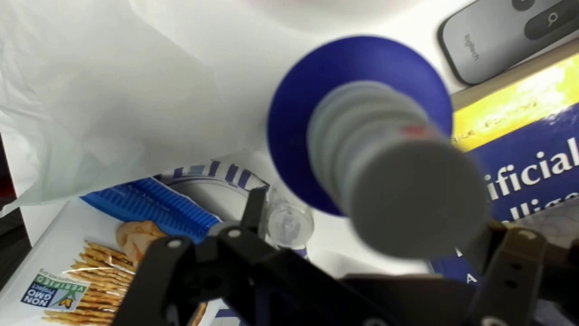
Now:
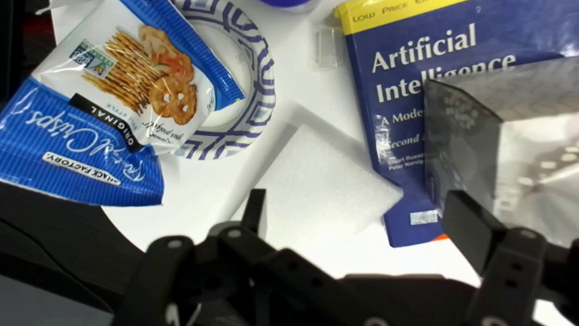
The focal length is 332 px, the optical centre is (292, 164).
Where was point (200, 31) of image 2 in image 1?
[196, 191]
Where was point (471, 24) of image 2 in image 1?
[570, 139]
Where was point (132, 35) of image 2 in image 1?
[108, 242]
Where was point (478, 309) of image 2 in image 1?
on the gripper
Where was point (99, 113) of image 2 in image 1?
out of view
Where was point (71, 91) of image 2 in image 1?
out of view
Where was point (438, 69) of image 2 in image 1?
[534, 201]
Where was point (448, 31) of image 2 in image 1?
[539, 153]
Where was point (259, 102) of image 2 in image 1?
hidden
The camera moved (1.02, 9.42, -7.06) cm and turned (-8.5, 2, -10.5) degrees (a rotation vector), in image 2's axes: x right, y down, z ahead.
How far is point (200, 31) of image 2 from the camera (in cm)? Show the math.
Same point in image 1: (196, 191)
Lens distortion: small
Without the rotation = (196, 191) rotated by (8.5, -2, 10.5) degrees = (184, 123)
Shift in y = 123 − 31 = 92 px
Pixels from centre = 123 − 164 = -41 px
Depth = (focal length × move down − pixels from centre × move ahead) / shift = (332 × 9.42 − (-41) × (-7.06)) / 92 = (3127.44 − 289.46) / 92 = 2837.98 / 92 = 30.8 cm
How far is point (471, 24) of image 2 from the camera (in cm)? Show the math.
Same point in image 1: (570, 139)
Lens distortion: small
Without the rotation = (570, 139) rotated by (8.5, -2, 10.5) degrees = (558, 140)
Shift in y = 140 − 24 = 116 px
Pixels from centre = 140 − 164 = -24 px
Depth = (focal length × move down − pixels from centre × move ahead) / shift = (332 × 9.42 − (-24) × (-7.06)) / 116 = (3127.44 − 169.44) / 116 = 2958 / 116 = 25.5 cm
